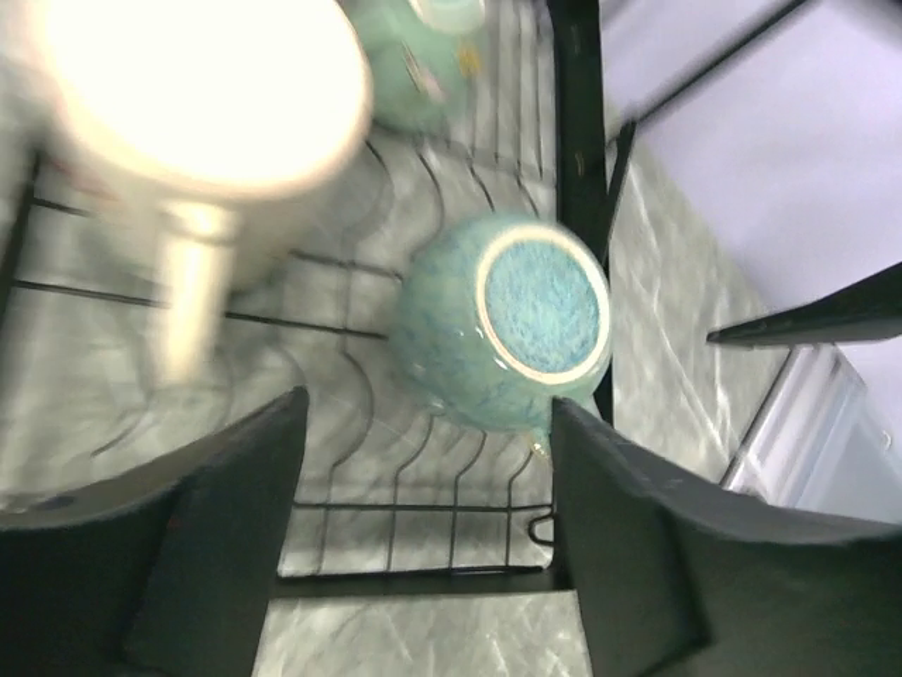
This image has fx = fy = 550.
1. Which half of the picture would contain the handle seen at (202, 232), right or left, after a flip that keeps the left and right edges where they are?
left
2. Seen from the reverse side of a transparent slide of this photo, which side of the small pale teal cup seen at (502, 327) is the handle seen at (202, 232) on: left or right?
right
